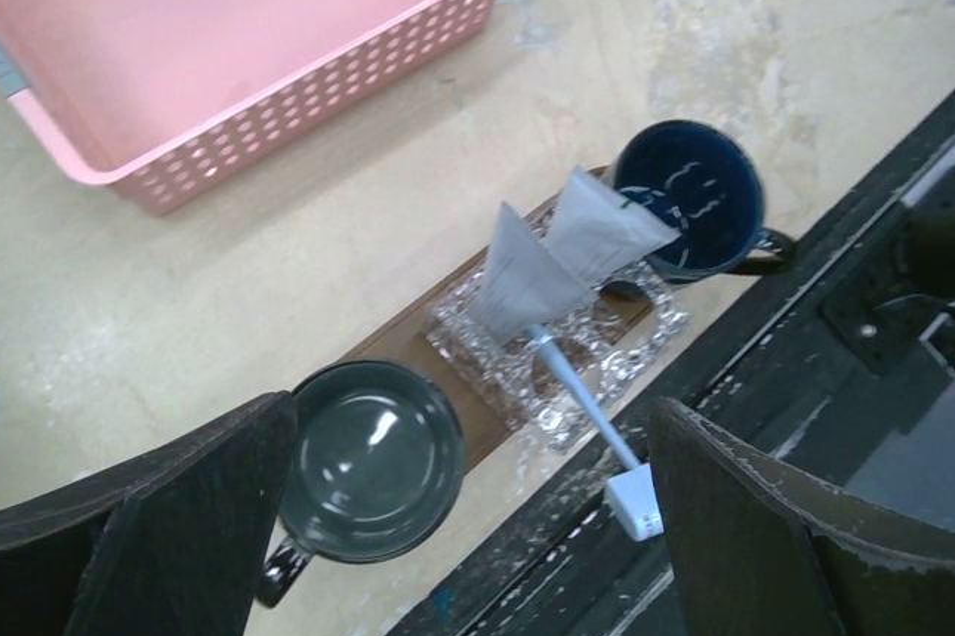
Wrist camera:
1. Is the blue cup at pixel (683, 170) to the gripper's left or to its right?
right
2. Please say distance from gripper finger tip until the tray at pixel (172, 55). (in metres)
about 0.390 m
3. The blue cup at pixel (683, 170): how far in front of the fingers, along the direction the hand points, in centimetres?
about 23.9 cm
